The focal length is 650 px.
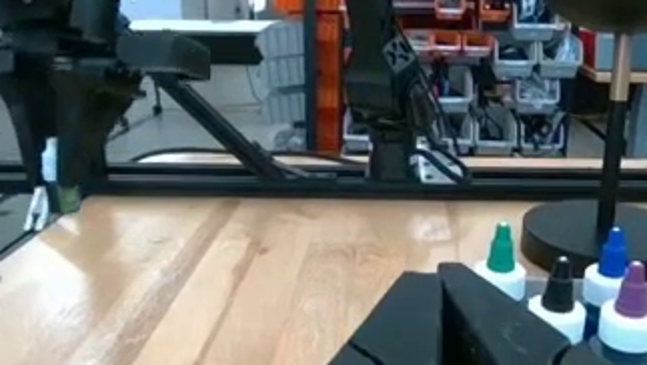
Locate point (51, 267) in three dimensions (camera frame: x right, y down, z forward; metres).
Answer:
(-0.240, 0.075, 0.592)

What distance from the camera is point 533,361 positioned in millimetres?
69

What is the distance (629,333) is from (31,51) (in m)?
0.366

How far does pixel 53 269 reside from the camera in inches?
23.15

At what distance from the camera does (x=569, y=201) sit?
64.5 cm

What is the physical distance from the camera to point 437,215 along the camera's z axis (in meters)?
0.690

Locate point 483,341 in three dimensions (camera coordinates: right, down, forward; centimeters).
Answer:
(1.9, 1.9, 7.5)

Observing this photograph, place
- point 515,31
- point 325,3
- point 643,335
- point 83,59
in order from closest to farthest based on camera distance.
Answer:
point 643,335 → point 83,59 → point 515,31 → point 325,3

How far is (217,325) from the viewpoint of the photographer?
19.31 inches

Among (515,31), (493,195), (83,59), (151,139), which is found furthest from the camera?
(151,139)

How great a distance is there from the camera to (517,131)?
7.023 ft

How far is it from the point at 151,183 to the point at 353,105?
25.1 cm

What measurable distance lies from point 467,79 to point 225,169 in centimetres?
150.1

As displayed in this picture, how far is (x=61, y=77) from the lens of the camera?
0.393 meters

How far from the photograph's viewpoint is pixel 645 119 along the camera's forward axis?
234.0 centimetres

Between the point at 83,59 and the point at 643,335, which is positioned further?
the point at 83,59

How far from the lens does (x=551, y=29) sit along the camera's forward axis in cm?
203.0

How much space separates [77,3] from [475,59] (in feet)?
6.066

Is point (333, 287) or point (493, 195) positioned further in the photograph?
point (493, 195)

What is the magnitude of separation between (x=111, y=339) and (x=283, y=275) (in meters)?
0.152

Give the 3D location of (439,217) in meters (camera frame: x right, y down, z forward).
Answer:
(0.125, 0.037, 0.684)

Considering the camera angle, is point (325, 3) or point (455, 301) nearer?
point (455, 301)

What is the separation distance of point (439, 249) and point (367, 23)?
247 mm
